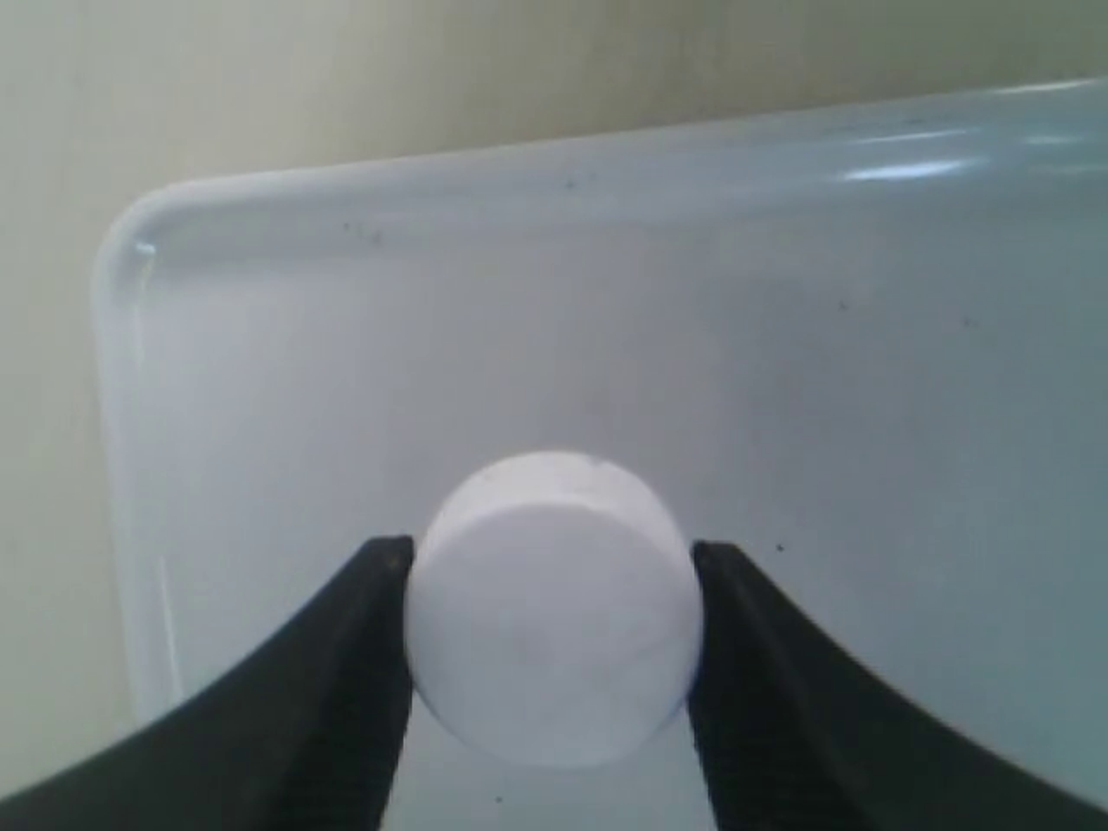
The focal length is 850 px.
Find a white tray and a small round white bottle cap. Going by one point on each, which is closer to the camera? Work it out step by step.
White tray: pixel (824, 321), depth ≈ 17.9 cm
Small round white bottle cap: pixel (556, 613), depth ≈ 10.0 cm
Compare the depths: 10.0 < 17.9
Closer to the camera: small round white bottle cap
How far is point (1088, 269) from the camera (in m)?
0.165
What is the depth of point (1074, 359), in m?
0.167
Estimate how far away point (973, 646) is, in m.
0.178
